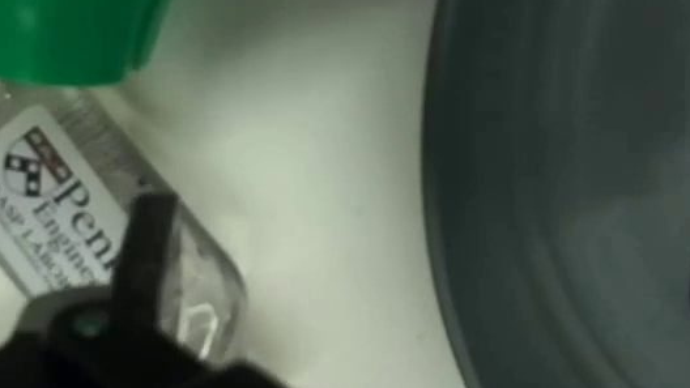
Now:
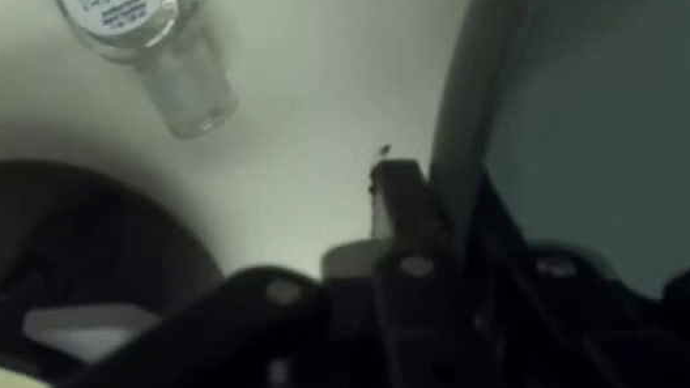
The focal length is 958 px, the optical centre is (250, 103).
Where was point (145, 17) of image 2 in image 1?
hidden
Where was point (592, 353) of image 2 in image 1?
on the gripper
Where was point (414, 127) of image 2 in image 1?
out of view
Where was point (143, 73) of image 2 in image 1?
out of view
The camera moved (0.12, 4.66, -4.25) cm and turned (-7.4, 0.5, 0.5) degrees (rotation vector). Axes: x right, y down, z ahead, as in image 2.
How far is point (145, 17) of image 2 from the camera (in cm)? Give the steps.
Same point in image 1: hidden, so can't triangulate
Estimated depth ≈ 22.4 cm
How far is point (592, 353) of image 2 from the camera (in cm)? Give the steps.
Same point in image 1: it moves with the camera, so can't triangulate
Estimated depth ≈ 10.1 cm
